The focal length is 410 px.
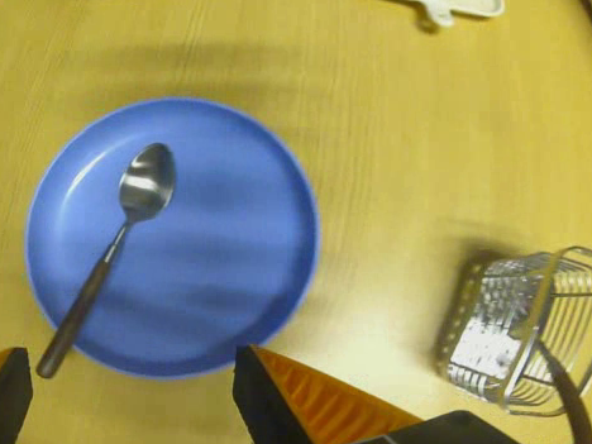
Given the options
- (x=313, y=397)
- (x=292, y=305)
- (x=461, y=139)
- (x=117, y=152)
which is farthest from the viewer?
(x=461, y=139)

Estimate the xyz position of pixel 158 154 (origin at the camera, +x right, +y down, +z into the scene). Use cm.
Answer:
(-9.6, -5.5, 28.0)

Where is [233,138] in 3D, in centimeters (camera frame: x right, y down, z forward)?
(-4.2, -6.7, 28.6)

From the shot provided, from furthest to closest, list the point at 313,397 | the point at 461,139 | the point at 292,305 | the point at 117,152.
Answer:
the point at 461,139 > the point at 117,152 > the point at 292,305 > the point at 313,397

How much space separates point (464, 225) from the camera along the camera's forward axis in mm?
289

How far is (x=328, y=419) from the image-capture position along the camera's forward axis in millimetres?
103

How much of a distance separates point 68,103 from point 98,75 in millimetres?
38

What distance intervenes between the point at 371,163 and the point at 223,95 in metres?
0.126

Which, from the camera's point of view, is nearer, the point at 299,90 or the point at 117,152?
the point at 117,152

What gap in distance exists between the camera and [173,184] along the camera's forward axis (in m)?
0.280

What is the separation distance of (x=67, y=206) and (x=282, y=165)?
15.9 cm

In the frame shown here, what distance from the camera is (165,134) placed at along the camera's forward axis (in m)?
0.284

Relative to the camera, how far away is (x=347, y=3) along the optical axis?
12.89 inches

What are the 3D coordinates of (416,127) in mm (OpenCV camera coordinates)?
(97, -78, 303)

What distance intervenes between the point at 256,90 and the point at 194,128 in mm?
61

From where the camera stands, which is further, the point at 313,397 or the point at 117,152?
the point at 117,152

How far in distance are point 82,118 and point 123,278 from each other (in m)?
0.157

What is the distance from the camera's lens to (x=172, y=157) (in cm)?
28.3

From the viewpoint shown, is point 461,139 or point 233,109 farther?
point 461,139

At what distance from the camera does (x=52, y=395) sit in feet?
0.847

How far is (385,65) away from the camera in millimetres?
313

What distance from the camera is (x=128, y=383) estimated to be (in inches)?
10.43

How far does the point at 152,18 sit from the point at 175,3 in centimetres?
2.9
